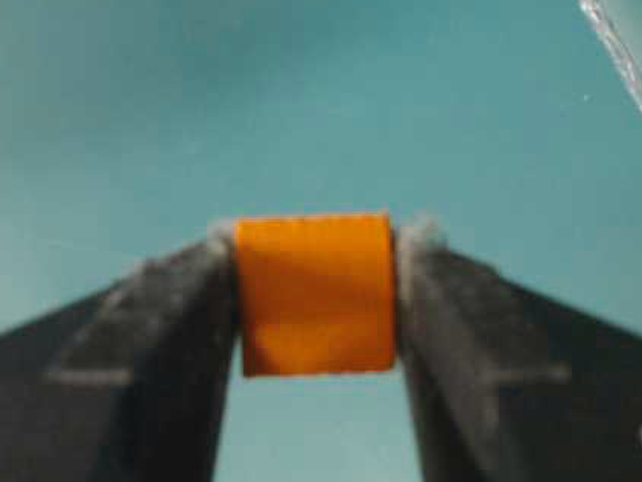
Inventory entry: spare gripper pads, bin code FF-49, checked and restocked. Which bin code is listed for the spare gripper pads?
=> FF-49
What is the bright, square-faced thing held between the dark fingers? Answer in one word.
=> block
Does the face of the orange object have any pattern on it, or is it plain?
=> plain, solid orange
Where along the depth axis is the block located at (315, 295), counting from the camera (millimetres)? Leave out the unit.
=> 142
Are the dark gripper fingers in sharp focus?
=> No, the gripper fingers look quite blurry.
